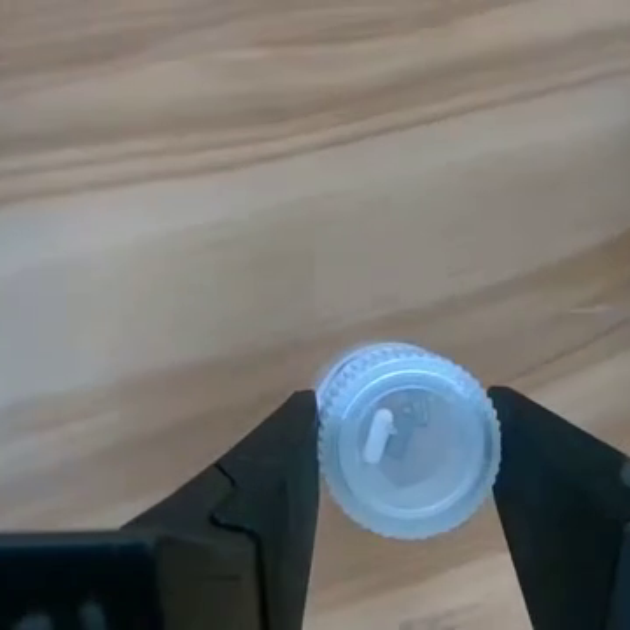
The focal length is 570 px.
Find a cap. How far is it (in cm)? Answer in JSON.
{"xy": [406, 410], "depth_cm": 9.8}
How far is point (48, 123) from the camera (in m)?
0.151
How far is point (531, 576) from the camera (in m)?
0.084
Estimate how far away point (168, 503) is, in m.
0.065
